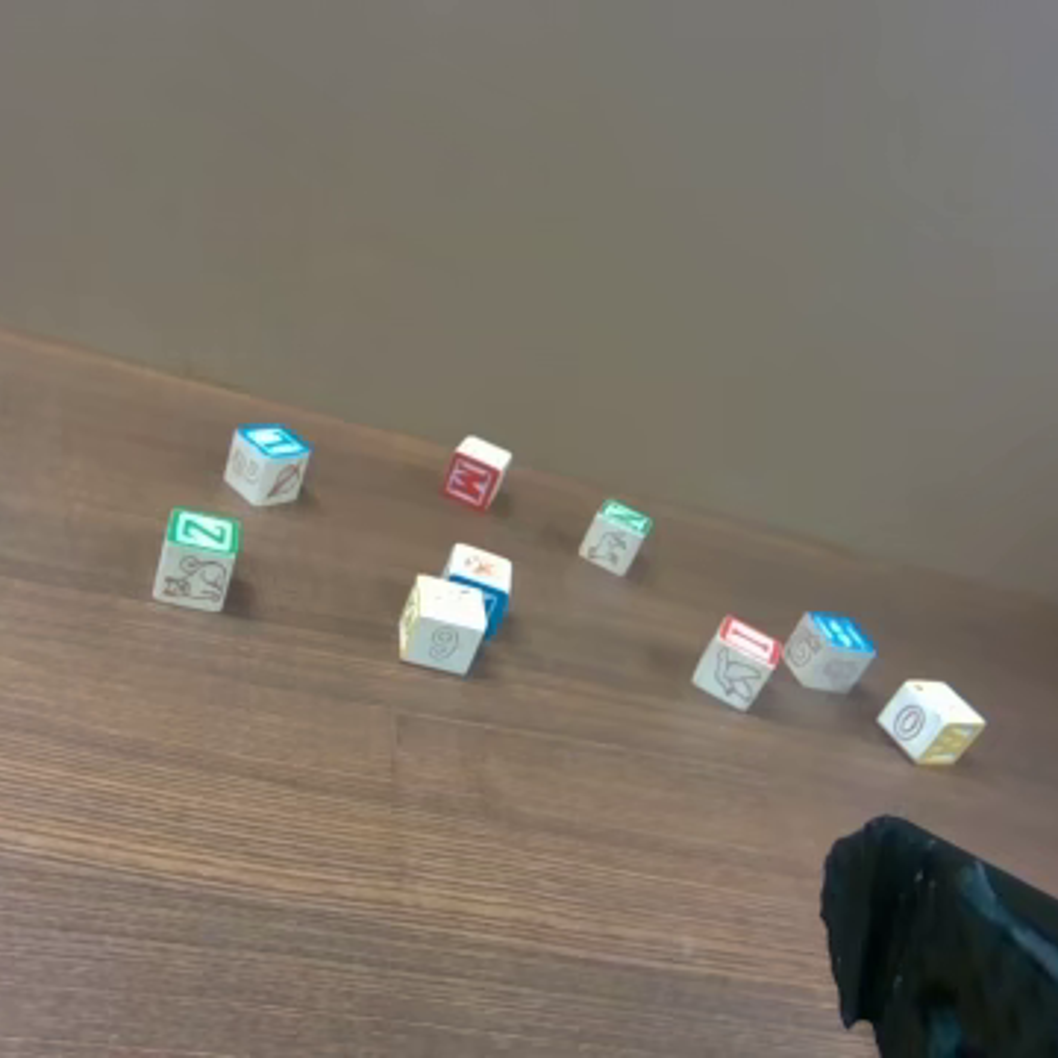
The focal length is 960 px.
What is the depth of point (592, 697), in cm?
43.8
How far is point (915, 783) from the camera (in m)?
0.457
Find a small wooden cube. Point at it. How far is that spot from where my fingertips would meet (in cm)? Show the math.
Where the fingertips would meet: pixel (384, 869), depth ~ 9.5 cm
Small wooden cube: pixel (204, 533), depth ~ 40.0 cm
Ahead = object depth - fingertip depth = 40.0 - 9.5 = 30.5 cm
Right of the fingertips ~ -7.8 cm
Down from the fingertips ~ -3.3 cm
Total distance = sqrt(ahead**2 + right**2 + down**2) = sqrt(30.5**2 + (-7.8)**2 + (-3.3)**2) = 31.7 cm
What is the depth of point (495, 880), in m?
0.327
